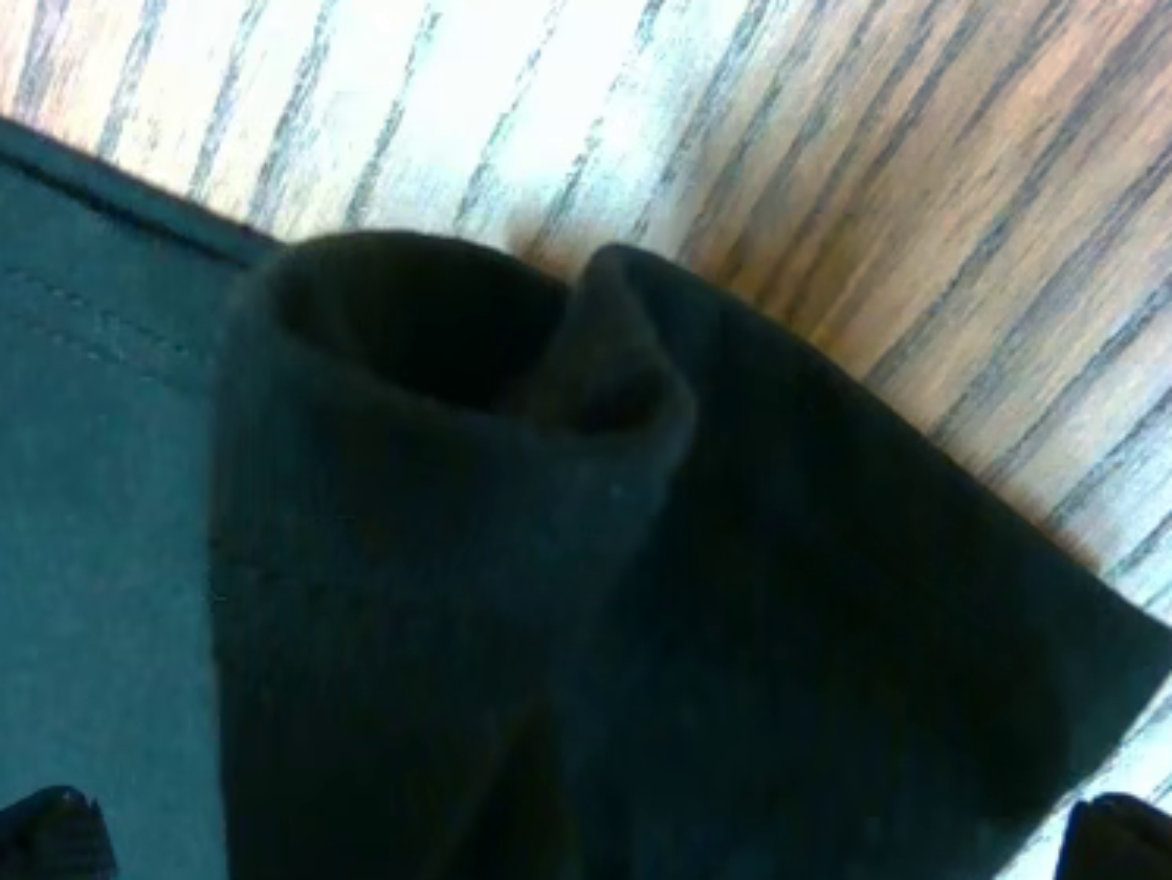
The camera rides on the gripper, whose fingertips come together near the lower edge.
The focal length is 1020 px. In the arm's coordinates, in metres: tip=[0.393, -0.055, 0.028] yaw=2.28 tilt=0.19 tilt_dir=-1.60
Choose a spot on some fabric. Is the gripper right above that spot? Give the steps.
Fabric: pixel (658, 696)
Spot straight below the gripper: (618, 682)
Offset right in the image ≈ 0.004 m
Offset up in the image ≈ -0.001 m
Image right, in the arm's axes = (cos(yaw), sin(yaw)) = (cos(2.28), sin(2.28)) = (-0.651, 0.759)
Image up, in the arm's axes = (-sin(yaw), cos(yaw)) = (-0.759, -0.651)
Move = offset right × image right + offset up × image up = 0.004 × (-0.651, 0.759) + (-0.001) × (-0.759, -0.651) = (-0.002, 0.004) m
Goal = tip + move = (0.393, -0.055) + (-0.002, 0.004) = (0.391, -0.051) m
Distance to move = √((-0.002)² + 0.004²) = 0.004 m
Lined up (within 0.02 m)? 0.004 < 0.02, so yes
